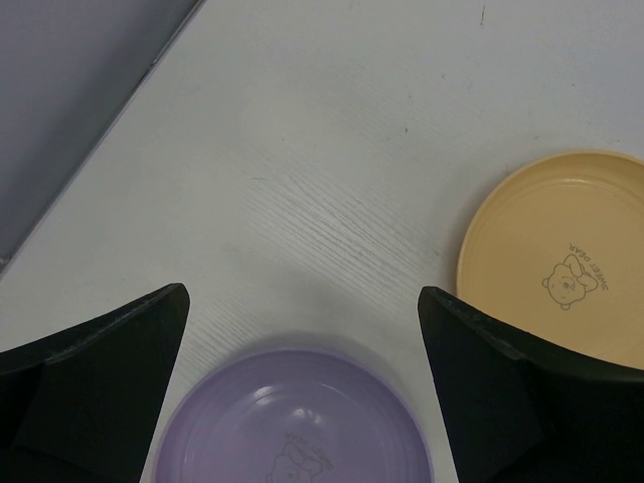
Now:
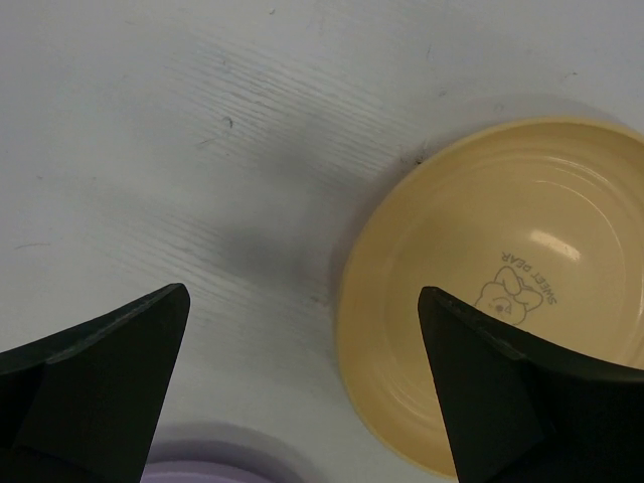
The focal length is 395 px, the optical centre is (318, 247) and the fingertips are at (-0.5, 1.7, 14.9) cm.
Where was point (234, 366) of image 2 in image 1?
[371, 293]
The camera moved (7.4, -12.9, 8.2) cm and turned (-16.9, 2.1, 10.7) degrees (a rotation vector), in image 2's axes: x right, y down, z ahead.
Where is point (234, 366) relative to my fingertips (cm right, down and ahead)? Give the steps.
Same point in image 1: (371, 293)
Lens distortion: small
Corrected for the turn = (371, 293) rotated by (16.9, -2.1, -10.7) degrees = (354, 167)
Shift in y = 167 - 366 = -199 px
Pixels from centre = 167 - 247 = -80 px
Depth = (focal length · move down - pixels from centre · move ahead) / shift = (395 · (-12.9) - (-80) · 8.2) / (-199) = (-5095.5 - (-656)) / (-199) = -4439.5 / (-199) = 22.3 cm
Right of the camera = (x - centre x) · depth / focal length = (234 - 318) · 22.3 / 395 = -4.7 cm
Down from the camera = (y - centre y) · depth / focal length = (366 - 247) · 22.3 / 395 = 6.7 cm
Offset = (right, down, depth) - fingertips = (-4.7, 6.7, 22.3) - (-0.5, 1.7, 14.9) = (-4.2, 5.0, 7.4) cm
Is that point where the fingertips would close? no
